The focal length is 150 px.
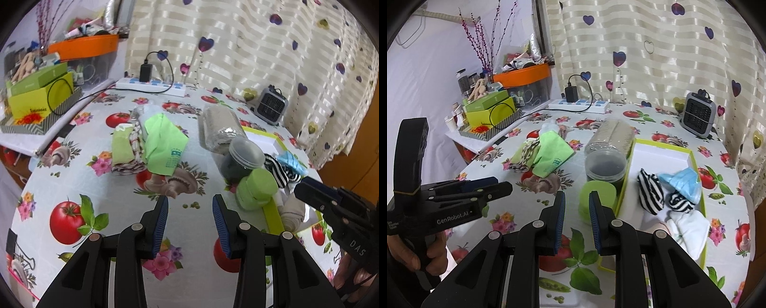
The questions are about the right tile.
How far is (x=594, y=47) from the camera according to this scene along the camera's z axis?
463 mm

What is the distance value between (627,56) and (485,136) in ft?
2.024

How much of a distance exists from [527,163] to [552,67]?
572 millimetres

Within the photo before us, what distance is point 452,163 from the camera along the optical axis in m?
0.865

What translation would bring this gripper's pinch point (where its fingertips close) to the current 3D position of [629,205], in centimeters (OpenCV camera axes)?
(7.8, 3.1, 6.5)

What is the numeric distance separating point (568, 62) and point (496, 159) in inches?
20.78

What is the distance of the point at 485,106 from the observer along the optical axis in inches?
19.12

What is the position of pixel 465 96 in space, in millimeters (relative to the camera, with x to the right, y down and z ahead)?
(-754, -428, 721)

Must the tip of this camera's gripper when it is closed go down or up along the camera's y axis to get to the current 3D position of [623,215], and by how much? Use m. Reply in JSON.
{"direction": "down", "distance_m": 0.041}

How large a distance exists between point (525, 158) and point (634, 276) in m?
0.310

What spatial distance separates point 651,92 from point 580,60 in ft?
1.075

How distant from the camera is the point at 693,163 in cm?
24.1

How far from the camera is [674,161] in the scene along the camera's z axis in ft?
0.941

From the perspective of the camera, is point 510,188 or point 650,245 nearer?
point 650,245

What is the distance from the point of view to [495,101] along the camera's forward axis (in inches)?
20.73

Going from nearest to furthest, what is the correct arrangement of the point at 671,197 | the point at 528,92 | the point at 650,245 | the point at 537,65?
the point at 650,245
the point at 671,197
the point at 537,65
the point at 528,92

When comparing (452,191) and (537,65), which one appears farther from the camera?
(537,65)

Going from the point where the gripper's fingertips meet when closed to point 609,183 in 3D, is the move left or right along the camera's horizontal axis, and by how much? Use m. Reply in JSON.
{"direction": "right", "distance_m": 0.045}

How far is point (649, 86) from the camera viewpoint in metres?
0.473

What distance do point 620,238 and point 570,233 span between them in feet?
0.536

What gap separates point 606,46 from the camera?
1.446 ft

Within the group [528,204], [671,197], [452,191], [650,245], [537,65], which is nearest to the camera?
[650,245]

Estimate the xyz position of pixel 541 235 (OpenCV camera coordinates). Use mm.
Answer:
(-19, 43, 72)

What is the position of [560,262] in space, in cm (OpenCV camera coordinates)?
(-2.2, 14.9, 17.0)

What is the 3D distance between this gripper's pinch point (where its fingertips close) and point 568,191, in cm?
14.4

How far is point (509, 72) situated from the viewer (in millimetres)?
528
